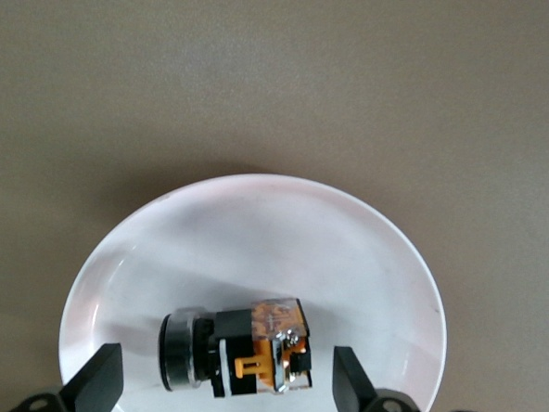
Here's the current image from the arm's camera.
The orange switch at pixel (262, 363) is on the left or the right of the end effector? right
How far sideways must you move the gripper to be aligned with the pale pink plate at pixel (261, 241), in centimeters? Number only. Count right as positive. 1.4
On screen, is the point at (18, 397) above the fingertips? no
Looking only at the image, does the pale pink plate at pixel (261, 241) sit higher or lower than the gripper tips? higher
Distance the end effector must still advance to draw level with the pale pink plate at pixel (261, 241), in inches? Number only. 0.5
